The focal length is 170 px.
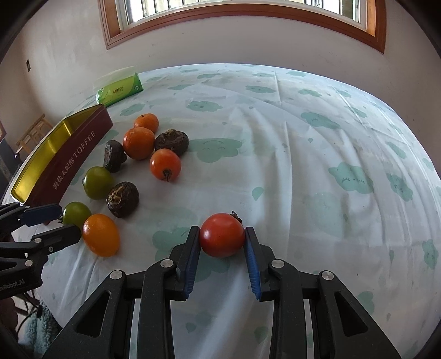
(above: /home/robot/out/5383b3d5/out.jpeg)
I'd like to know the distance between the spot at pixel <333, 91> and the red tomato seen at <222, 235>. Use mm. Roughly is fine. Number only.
473
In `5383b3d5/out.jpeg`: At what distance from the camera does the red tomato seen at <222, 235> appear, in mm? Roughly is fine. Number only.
103
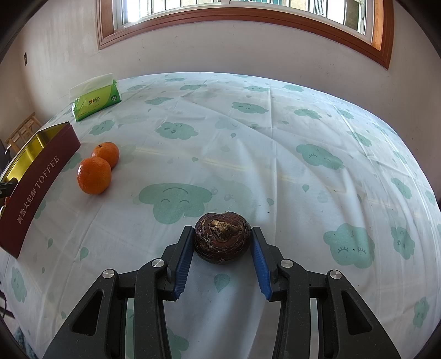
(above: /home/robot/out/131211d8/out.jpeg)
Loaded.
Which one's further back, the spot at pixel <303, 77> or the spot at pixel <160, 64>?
spot at pixel <160, 64>
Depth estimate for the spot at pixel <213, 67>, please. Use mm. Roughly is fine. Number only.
620
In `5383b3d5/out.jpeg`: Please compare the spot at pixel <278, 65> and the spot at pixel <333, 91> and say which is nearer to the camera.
spot at pixel <333, 91>
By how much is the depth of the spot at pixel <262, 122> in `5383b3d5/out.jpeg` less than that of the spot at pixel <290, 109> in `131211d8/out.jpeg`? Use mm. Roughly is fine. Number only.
60
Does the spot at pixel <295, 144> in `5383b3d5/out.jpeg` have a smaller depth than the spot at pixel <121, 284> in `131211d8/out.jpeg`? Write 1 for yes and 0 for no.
0
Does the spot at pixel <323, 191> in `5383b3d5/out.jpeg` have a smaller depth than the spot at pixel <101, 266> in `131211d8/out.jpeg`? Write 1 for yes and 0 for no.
0
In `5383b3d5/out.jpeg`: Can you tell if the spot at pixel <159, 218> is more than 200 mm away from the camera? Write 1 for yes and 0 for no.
0
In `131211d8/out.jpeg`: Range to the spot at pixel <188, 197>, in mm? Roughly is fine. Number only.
152
